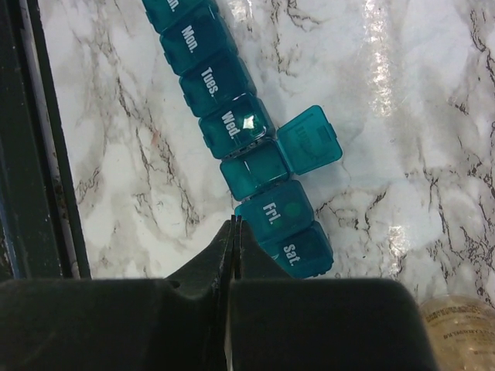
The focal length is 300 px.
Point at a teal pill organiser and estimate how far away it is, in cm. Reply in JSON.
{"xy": [199, 34], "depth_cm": 17.8}
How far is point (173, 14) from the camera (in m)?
0.181
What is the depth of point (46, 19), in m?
0.242
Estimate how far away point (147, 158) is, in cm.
23.1
